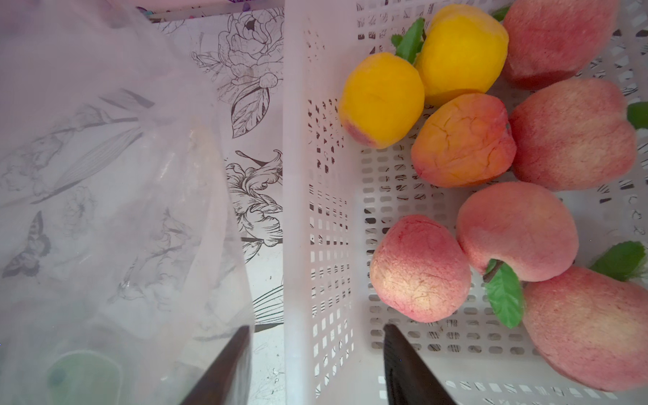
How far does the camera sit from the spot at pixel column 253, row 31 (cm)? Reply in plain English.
The distance between the lens and the spot at pixel column 253, row 31 is 30.8 cm.
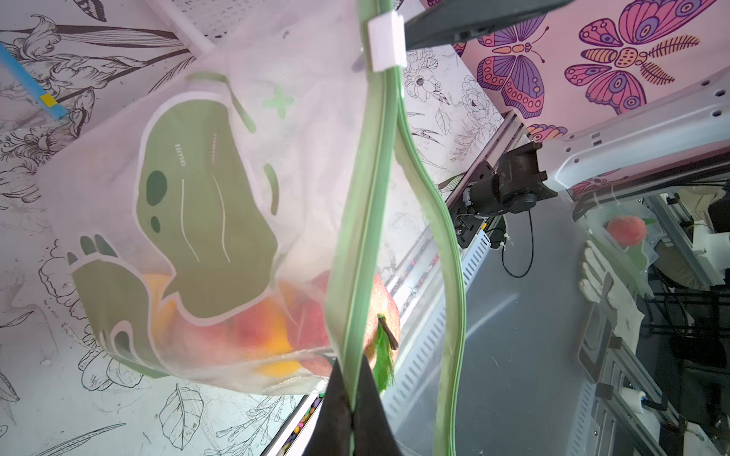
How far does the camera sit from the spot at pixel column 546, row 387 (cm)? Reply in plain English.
The distance between the lens and the spot at pixel column 546, row 387 is 49.2 cm.
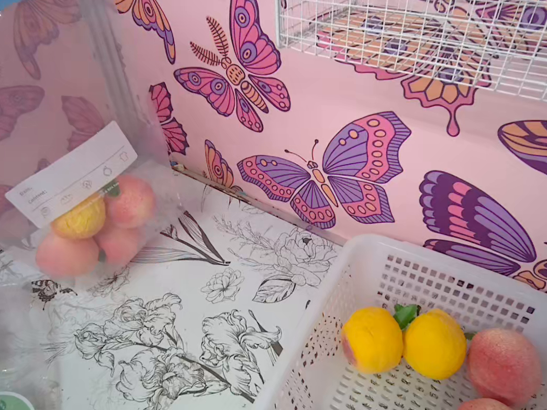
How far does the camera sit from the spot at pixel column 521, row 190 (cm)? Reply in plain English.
The distance between the lens and the spot at pixel column 521, row 190 is 41.9 cm.
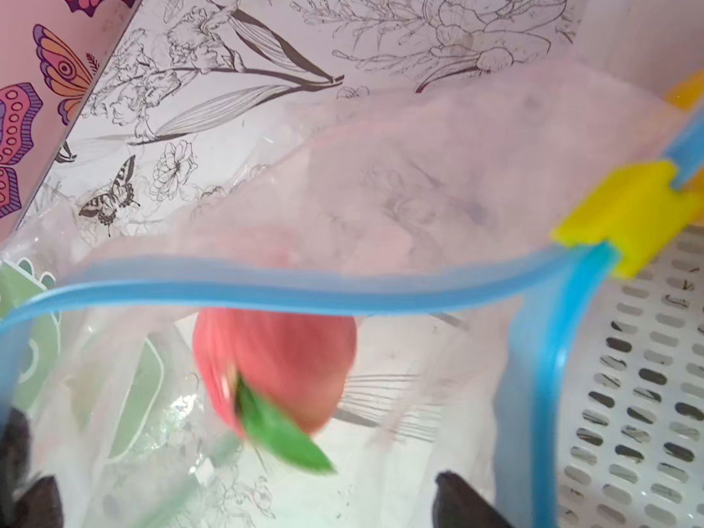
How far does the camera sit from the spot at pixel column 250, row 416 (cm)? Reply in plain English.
The distance between the lens and the spot at pixel column 250, row 416 is 16.3 cm.
